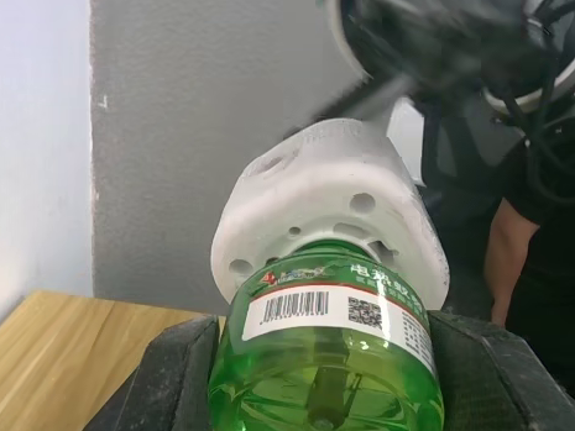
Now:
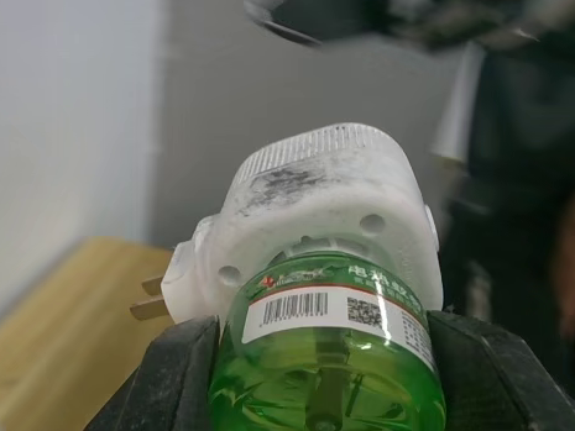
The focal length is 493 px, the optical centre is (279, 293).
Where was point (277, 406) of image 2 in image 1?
moved
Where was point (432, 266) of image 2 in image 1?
on the gripper
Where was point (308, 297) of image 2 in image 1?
moved
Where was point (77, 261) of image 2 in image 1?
[18, 321]
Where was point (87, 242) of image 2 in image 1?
[28, 300]
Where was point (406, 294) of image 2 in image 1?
on the gripper
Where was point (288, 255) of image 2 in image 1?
moved
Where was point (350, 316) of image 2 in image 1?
moved
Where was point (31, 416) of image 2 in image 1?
out of view
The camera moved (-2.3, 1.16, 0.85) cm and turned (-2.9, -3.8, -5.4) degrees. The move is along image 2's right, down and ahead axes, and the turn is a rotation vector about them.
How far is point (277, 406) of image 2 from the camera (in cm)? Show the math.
Same point in image 1: it moved, so can't triangulate
Estimated depth ≈ 8.6 cm
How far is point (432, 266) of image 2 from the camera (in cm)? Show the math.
Same point in image 1: it moves with the camera, so can't triangulate
Estimated depth ≈ 11.0 cm
